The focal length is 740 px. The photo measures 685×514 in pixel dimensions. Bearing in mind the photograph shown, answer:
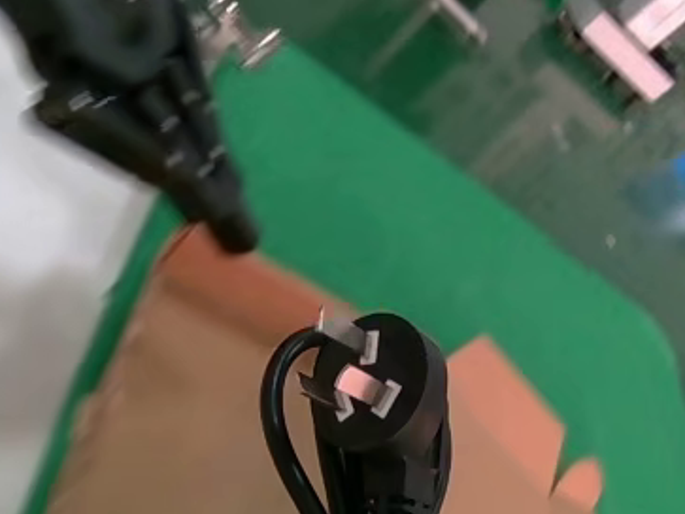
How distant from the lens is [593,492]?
1.848 ft

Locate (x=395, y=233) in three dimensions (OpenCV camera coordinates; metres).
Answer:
(0.045, -0.019, 0.632)

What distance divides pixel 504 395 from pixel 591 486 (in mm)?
125

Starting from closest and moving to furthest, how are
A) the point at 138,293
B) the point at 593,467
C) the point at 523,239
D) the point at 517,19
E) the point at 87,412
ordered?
the point at 87,412
the point at 138,293
the point at 593,467
the point at 523,239
the point at 517,19

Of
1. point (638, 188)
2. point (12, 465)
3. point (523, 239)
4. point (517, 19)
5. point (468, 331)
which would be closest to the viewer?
point (12, 465)

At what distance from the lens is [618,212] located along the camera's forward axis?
3.364m

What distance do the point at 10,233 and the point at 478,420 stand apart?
1.039 feet

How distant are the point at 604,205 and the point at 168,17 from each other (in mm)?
3269

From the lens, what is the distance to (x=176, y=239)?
1.362 feet

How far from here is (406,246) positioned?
24.81 inches

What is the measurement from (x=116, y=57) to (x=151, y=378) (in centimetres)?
18.0

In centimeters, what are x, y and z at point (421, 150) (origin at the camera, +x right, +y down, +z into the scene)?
(7.8, -10.3, 74.2)

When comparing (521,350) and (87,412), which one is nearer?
(87,412)

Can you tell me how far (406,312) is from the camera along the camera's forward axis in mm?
577

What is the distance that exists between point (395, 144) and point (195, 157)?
16.07 inches

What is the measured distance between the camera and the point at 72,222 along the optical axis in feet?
1.485

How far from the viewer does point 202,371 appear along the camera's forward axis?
1.389 ft

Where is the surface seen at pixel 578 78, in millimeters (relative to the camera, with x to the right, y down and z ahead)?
(1317, -987, 4220)

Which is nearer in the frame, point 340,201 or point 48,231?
point 48,231

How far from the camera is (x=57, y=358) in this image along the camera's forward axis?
1.282 feet

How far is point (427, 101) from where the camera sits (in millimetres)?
2945

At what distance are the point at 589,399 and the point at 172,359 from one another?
1.350ft

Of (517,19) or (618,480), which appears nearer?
(618,480)
